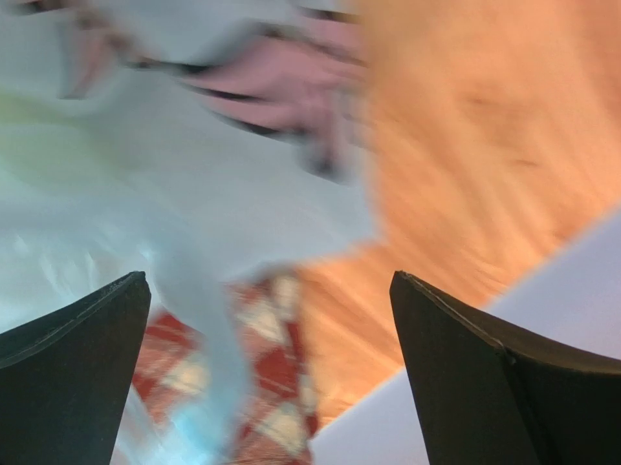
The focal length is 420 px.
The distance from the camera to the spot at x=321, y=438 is 44 cm.
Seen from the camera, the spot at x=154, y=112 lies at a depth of 22 cm.
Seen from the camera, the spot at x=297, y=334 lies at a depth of 30 cm.
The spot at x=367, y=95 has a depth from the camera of 25 cm.
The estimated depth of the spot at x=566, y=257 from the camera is 38 cm.
